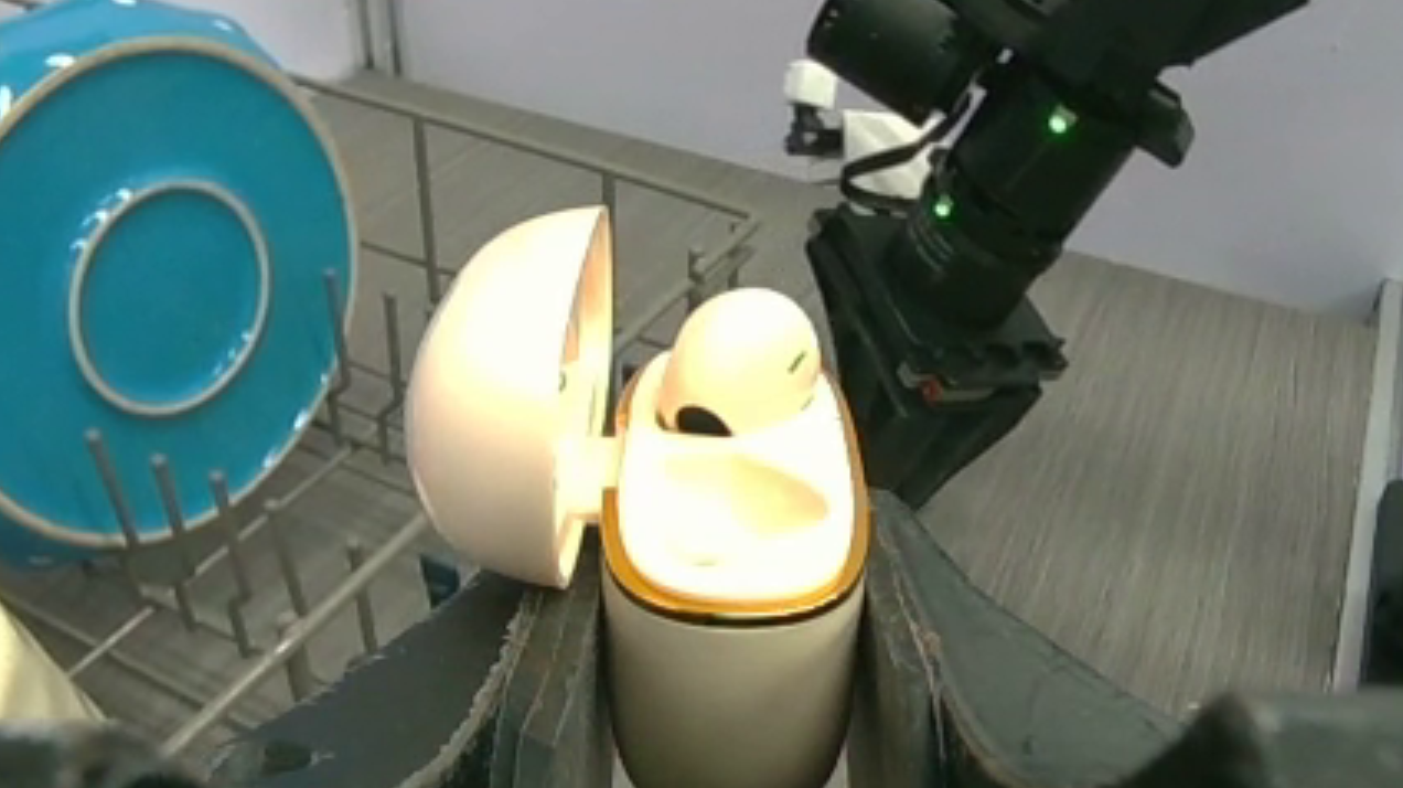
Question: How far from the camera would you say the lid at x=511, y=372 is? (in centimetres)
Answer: 10

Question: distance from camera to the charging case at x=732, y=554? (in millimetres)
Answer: 105

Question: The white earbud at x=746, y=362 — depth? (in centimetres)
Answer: 12

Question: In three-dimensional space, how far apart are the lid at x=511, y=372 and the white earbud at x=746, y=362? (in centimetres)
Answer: 3

